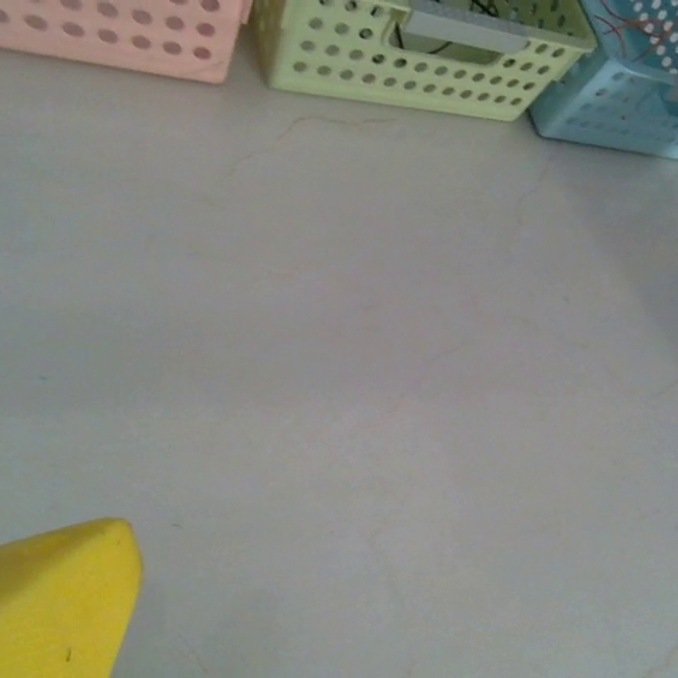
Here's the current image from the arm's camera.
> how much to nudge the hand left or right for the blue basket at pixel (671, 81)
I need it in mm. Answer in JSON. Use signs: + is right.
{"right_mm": 178}
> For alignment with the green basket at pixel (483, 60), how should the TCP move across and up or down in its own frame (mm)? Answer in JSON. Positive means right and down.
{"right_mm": 44, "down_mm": -79}
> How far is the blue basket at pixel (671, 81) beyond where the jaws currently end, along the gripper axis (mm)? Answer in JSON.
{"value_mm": 351}
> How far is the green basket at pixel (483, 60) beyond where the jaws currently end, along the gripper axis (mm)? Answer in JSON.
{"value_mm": 322}
